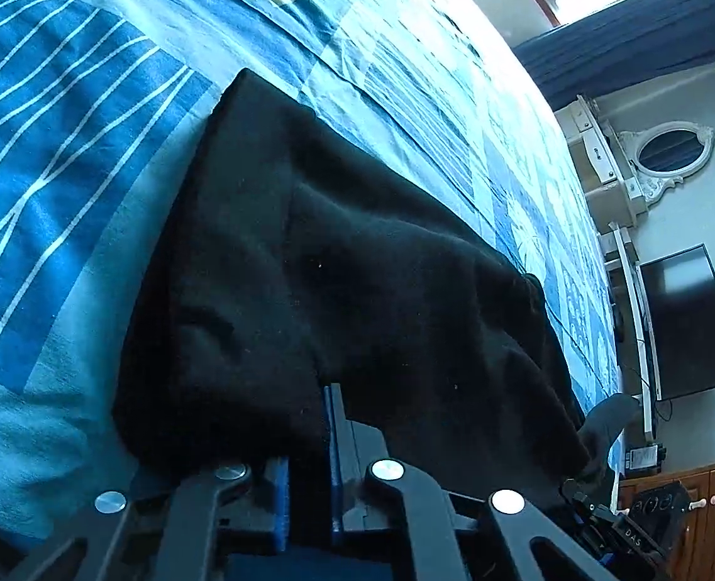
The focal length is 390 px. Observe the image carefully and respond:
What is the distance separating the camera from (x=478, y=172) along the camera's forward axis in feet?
1.238

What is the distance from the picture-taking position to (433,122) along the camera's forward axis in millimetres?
335

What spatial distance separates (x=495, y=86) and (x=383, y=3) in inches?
14.76

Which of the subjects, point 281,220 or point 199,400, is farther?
point 281,220

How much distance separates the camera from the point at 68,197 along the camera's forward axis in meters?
0.100

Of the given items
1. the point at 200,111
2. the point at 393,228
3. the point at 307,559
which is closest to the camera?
the point at 307,559

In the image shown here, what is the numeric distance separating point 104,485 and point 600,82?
11.942ft

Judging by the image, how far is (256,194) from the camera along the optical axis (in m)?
0.131

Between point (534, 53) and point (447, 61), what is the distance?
2.772 m

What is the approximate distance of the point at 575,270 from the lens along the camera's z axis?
664mm

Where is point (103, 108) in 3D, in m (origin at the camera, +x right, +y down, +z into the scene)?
(-0.096, -0.072, 0.114)

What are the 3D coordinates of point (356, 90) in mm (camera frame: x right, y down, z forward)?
(2, -142, 250)

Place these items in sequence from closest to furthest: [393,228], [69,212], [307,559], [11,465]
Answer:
[11,465], [69,212], [307,559], [393,228]

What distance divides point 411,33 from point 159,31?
36.7cm

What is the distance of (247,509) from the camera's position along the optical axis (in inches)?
2.66

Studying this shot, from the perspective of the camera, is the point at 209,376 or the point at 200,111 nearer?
the point at 209,376

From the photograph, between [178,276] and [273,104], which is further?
[273,104]

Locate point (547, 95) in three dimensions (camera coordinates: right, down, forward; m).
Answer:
(1.637, -1.616, 2.673)

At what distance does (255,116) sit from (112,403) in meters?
0.121

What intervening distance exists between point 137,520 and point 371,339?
0.117 meters

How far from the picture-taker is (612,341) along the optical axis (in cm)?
91.6

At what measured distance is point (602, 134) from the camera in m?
2.451

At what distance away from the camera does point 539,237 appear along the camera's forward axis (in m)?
0.504
